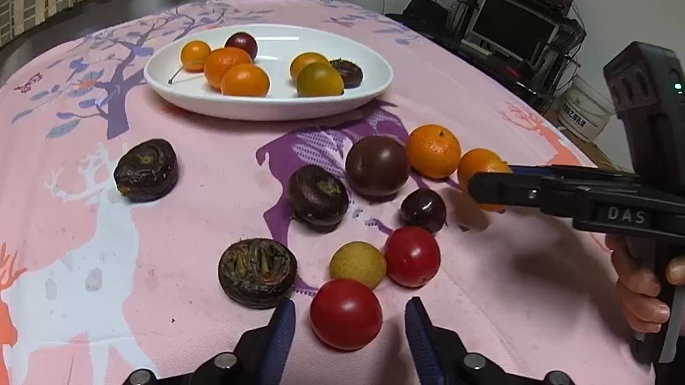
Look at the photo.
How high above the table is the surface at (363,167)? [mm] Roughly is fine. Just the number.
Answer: 19
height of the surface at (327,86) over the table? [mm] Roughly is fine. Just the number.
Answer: 26
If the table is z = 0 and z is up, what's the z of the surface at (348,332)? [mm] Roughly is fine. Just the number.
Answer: 20
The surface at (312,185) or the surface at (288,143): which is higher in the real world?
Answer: surface at (312,185)
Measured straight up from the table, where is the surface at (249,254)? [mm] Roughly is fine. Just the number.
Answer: 15
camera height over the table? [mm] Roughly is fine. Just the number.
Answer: 131
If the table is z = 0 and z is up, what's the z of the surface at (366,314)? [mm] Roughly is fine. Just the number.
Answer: 23
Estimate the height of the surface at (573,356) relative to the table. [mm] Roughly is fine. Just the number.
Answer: 0
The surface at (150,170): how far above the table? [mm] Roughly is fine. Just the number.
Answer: 16
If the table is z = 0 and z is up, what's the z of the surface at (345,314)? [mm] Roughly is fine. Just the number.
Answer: 24
